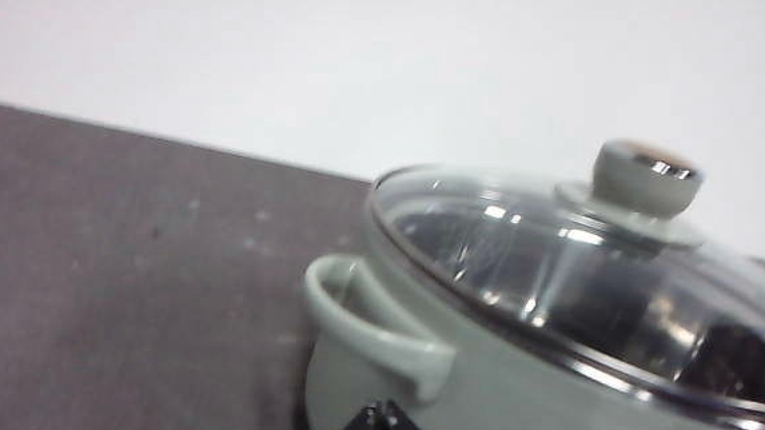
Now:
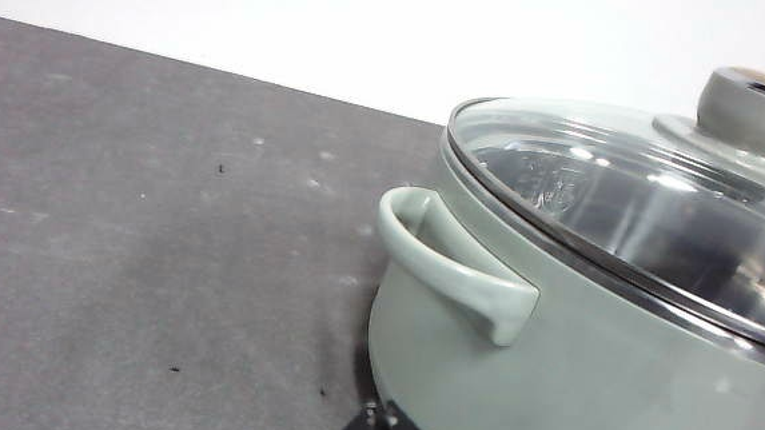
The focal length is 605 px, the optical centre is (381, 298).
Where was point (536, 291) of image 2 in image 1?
[453, 353]
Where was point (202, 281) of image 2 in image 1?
[137, 348]
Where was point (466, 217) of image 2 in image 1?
[389, 282]
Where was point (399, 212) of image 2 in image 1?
[326, 281]
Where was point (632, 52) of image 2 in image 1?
[547, 113]
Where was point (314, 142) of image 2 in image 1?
[250, 203]
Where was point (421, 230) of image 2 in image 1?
[347, 296]
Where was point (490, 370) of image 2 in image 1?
hidden
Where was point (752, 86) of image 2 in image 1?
[636, 158]
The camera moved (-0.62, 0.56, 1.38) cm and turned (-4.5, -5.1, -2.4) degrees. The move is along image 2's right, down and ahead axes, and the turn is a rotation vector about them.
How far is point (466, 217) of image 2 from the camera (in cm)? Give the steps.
Same point in image 1: (389, 282)
Lens distortion: small
With the camera's turn undone = (389, 282) rotated by (4.5, 5.1, 2.4) degrees = (445, 236)
Parallax in x = 445 - 466 = -21 px
Pixels from centre = 445 - 381 = 64 px
Depth = (focal length * move right - pixels from centre * move ahead) / parallax = (605 * (-0.62) - 64 * 1.38) / (-21) = (-375.1 - 88.32) / (-21) = -463.42 / (-21) = 22.1 cm
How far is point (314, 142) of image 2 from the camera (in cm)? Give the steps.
Same point in image 1: (250, 203)
Lens distortion: small
With the camera's turn undone = (250, 203) rotated by (4.5, 5.1, 2.4) degrees = (309, 151)
Parallax in y = 151 - 142 = 9 px, too small to triangulate
Depth by eye ≈ 60.6 cm
